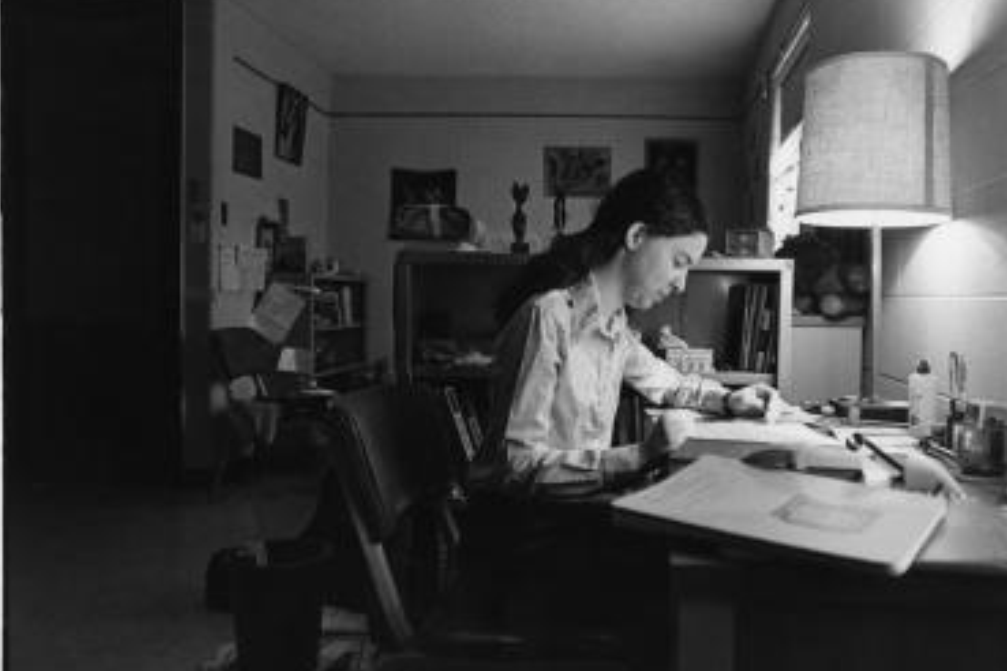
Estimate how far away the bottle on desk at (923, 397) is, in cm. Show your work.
Edges: (921, 358), (921, 437)
True size ≈ 15.0 cm
Size in the image = 437 - 358 = 79 px
Focal length ≈ 810 px
Depth = focal length * true size / size in the image = 810 * 15.0 / 79 = 153.8 cm
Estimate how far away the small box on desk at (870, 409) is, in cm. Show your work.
Edges: (833, 409), (909, 410)
True size ≈ 15.7 cm
Size in the image = sqrt((909 - 833)^2 + (410 - 409)^2) = 76 px
Depth = focal length * true size / size in the image = 810 * 15.7 / 76 = 167.3 cm
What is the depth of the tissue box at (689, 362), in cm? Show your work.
Edges: (664, 358), (714, 362)
True size ≈ 15.9 cm
Size in the image = sqrt((714 - 664)^2 + (362 - 358)^2) = 50 px
Depth = focal length * true size / size in the image = 810 * 15.9 / 50 = 257.6 cm
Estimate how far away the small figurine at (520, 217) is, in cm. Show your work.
Edges: (519, 181), (519, 253)
True size ≈ 24.1 cm
Size in the image = 253 - 181 = 72 px
Depth = focal length * true size / size in the image = 810 * 24.1 / 72 = 271.1 cm
